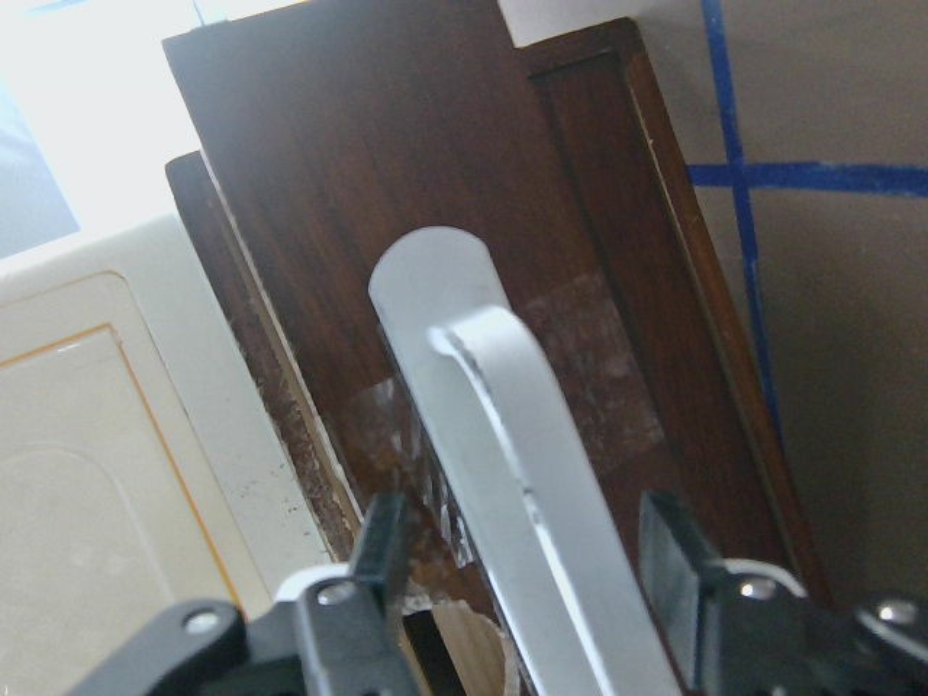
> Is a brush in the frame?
no
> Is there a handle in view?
yes
